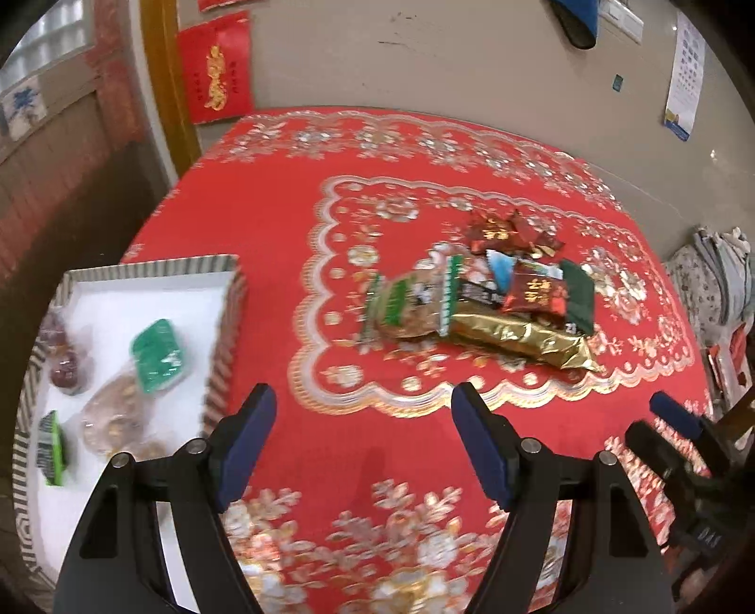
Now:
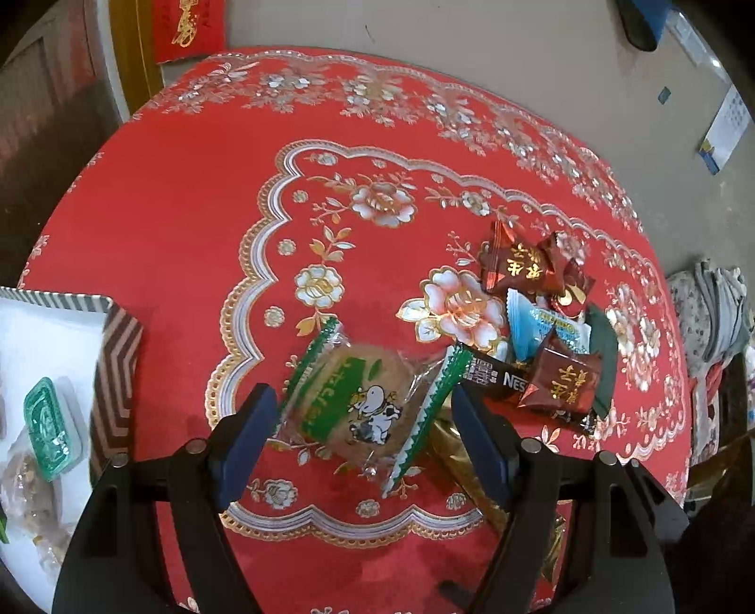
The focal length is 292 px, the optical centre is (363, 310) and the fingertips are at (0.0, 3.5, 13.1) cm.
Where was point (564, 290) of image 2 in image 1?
[533, 248]
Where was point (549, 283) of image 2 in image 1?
[517, 241]
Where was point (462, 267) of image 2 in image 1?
[455, 241]
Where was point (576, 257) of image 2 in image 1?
[548, 230]
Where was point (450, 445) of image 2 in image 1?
[466, 323]
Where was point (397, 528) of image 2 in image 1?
[434, 399]
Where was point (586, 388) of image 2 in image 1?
[554, 295]
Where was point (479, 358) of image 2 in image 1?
[471, 284]
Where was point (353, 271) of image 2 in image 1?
[383, 247]
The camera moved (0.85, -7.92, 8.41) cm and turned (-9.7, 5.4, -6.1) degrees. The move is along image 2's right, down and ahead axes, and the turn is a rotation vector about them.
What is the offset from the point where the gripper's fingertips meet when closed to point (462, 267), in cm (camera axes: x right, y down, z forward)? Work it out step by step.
Same point in image 1: (455, 241)
Lens distortion: small
Corrected for the turn = (455, 241) rotated by (9.7, -5.4, 6.1) degrees = (439, 198)
Disparity in y = 198 − 267 = -69 px
Pixels from centre = 198 − 310 = -112 px
Depth = (focal length × move down − pixels from centre × move ahead) ÷ disparity = (292 × (-7.92) − (-112) × 8.41) ÷ (-69) = (-2312.64 − (-941.92)) ÷ (-69) = -1370.72 ÷ (-69) = 19.9 cm
Right of the camera ≈ 7.1 cm
Down from the camera ≈ -3.0 cm
Offset = (right, down, depth) − fingertips = (7.1, -3.0, 19.9) − (0.0, 3.5, 13.1) = (7.1, -6.5, 6.8) cm
Between the fingers? no
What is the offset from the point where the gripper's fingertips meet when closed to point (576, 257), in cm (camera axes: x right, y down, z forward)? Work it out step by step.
Same point in image 1: (548, 230)
Lens distortion: large, but it mostly cancels out here
Corrected for the turn = (548, 230) rotated by (9.7, -5.4, 6.1) degrees = (530, 199)
Disparity in y = 199 − 257 = -58 px
Pixels from centre = 199 − 310 = -111 px
Depth = (focal length × move down − pixels from centre × move ahead) ÷ disparity = (292 × (-7.92) − (-111) × 8.41) ÷ (-58) = (-2312.64 − (-933.51)) ÷ (-58) = -1379.13 ÷ (-58) = 23.8 cm
Right of the camera ≈ 22.1 cm
Down from the camera ≈ -5.5 cm
Offset = (right, down, depth) − fingertips = (22.1, -5.5, 23.8) − (0.0, 3.5, 13.1) = (22.1, -9.0, 10.7) cm
Between the fingers? no
